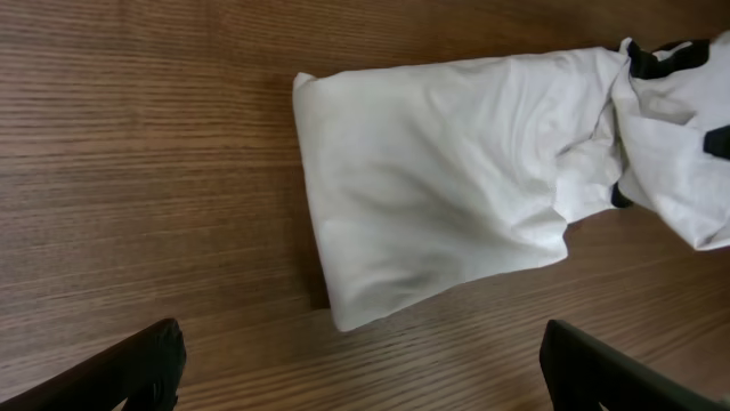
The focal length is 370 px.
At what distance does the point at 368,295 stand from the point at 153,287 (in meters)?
0.114

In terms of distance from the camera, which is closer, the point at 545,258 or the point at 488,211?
the point at 488,211

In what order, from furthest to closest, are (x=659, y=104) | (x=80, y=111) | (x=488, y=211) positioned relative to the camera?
(x=659, y=104), (x=488, y=211), (x=80, y=111)

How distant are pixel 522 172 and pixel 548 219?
4.4cm

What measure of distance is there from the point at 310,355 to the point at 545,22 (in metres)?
0.296

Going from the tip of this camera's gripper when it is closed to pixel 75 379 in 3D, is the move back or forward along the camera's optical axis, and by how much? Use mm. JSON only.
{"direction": "back", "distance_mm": 32}

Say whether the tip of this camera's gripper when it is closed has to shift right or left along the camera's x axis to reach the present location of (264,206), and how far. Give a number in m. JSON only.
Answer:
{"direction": "left", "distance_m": 0.055}

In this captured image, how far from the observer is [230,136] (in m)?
0.191

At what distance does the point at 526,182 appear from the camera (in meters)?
0.266

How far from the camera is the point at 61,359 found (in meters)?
0.172

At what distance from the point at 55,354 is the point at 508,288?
0.300 metres

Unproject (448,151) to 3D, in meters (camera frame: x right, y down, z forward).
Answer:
(0.053, -0.035, 0.235)

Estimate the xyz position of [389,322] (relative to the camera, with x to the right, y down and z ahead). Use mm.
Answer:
(17, 81, 259)

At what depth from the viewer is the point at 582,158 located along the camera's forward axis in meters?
0.293

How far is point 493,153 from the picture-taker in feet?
0.815

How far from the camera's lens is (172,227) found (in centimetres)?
18.5

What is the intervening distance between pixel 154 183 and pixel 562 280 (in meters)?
0.343

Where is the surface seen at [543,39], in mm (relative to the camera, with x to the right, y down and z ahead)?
(137, -128, 283)

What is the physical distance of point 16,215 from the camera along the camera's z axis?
0.511 feet

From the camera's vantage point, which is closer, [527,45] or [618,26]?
[527,45]

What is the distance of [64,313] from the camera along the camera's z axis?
169 mm

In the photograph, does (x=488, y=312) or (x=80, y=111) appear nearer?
(x=80, y=111)

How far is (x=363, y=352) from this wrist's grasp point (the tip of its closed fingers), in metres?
0.171

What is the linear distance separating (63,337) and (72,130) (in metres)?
0.095

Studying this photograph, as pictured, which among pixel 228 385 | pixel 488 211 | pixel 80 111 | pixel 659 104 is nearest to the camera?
pixel 80 111

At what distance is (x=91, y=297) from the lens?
0.568 ft

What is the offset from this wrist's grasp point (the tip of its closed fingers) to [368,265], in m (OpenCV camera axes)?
(0.003, 0.001, 0.124)
